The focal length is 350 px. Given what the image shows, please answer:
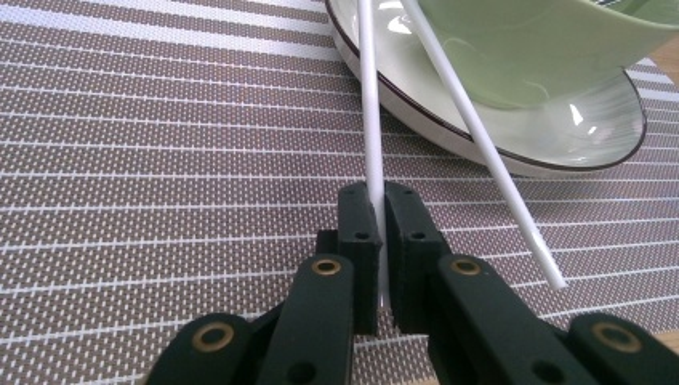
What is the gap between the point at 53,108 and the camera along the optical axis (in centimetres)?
12.6

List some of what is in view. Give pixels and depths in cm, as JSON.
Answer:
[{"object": "grey striped woven placemat", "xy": [160, 161], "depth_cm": 12.6}, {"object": "white saucer", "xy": [561, 145], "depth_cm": 18.0}]

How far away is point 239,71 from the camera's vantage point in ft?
0.529

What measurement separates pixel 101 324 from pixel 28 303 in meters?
0.020

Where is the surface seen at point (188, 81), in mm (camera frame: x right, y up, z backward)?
(-66, 48, -150)

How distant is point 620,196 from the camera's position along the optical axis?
18.6cm

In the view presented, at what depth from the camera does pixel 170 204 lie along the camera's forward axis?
11.8 cm

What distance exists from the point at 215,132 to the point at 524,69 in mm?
131

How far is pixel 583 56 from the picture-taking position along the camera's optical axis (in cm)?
13.3

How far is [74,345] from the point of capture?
0.091 meters

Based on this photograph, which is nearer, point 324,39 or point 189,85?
point 189,85

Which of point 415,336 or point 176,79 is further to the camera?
point 176,79

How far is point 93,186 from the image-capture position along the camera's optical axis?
0.375 feet

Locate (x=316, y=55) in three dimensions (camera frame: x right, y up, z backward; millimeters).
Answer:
(-13, 72, -182)

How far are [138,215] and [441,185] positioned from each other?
120 millimetres

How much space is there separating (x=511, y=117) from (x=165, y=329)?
7.17 inches

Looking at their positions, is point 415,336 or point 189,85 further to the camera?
point 189,85

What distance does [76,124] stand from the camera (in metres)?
0.125
